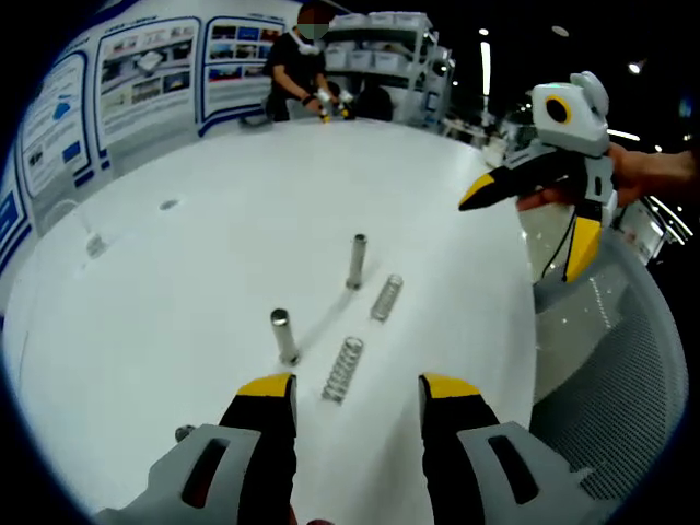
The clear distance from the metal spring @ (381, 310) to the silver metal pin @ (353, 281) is 0.020 m.
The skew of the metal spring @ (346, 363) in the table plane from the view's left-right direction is 70 deg.
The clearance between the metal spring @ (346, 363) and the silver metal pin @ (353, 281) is 0.056 m.
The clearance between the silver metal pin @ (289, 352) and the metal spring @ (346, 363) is 0.026 m.
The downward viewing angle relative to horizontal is 41 deg.
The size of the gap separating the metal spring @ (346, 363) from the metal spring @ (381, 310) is 0.027 m.
